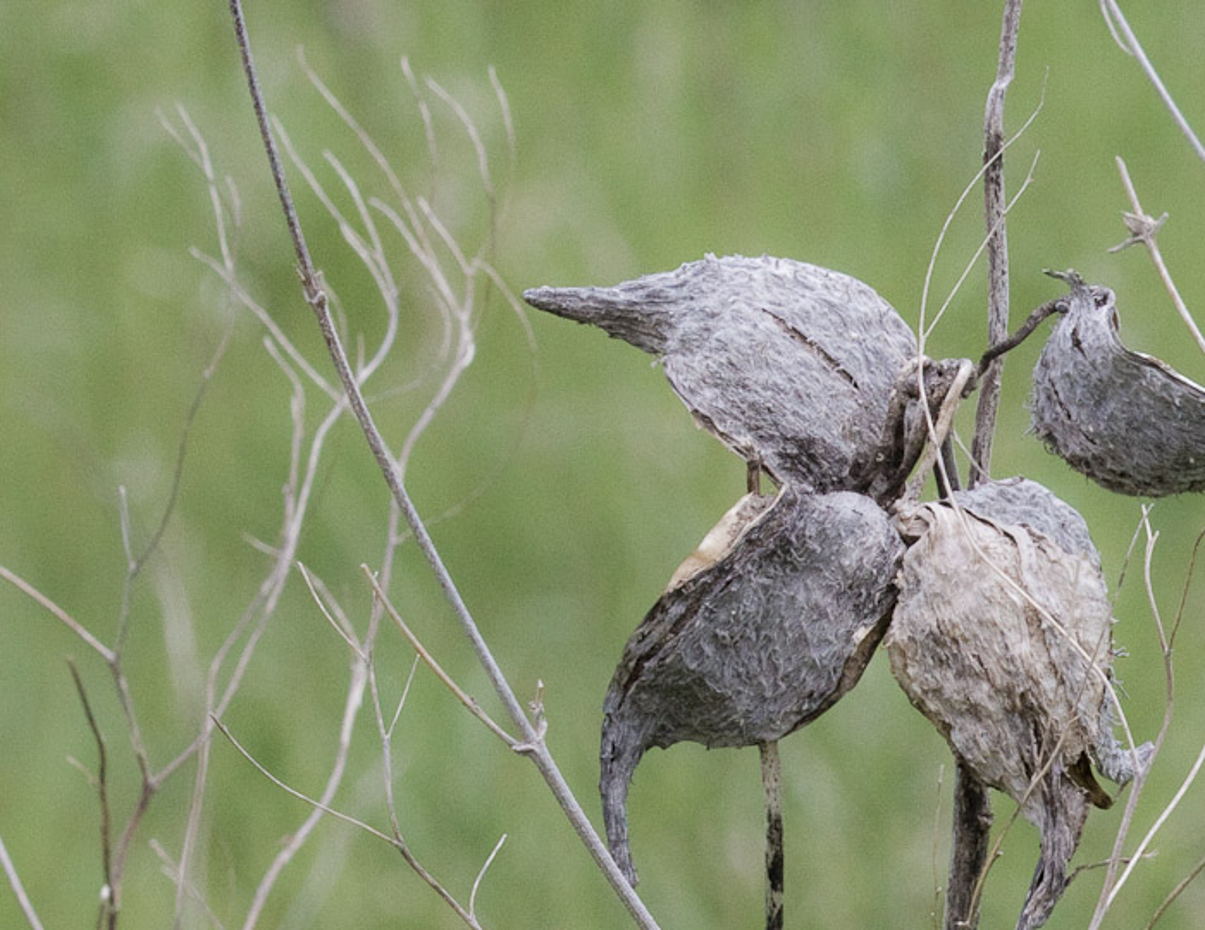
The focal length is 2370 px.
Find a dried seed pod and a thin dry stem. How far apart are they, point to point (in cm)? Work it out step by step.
Dried seed pod: at (751, 634), depth ≈ 47.7 cm
Thin dry stem: at (410, 510), depth ≈ 46.3 cm
Gap across the image ≈ 7.2 cm
Depth gap = 47.7 − 46.3 = 1.4 cm
Distance = √(gap across the image² + depth gap²) = √(7.2² + 1.4²) = 7.3 cm
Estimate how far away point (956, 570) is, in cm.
47.3
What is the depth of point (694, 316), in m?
0.498
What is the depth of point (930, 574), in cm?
47.5
